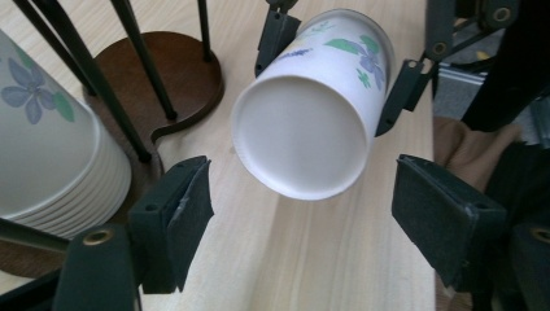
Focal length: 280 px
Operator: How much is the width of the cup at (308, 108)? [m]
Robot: Around 0.047 m.
